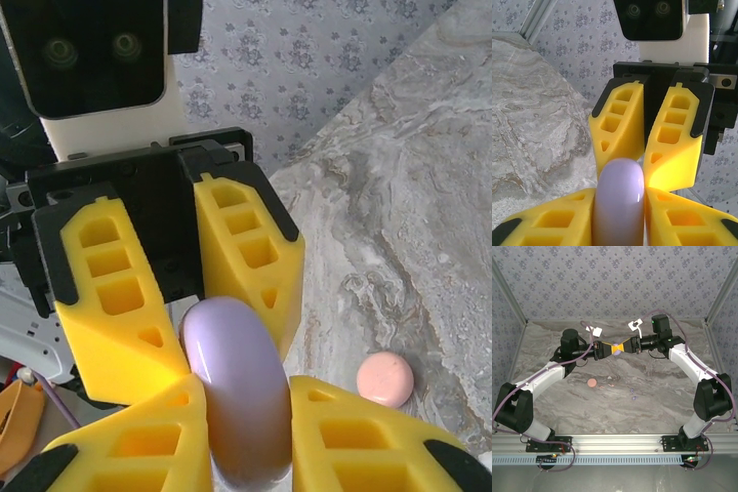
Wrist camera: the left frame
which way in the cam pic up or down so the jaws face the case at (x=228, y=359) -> Up
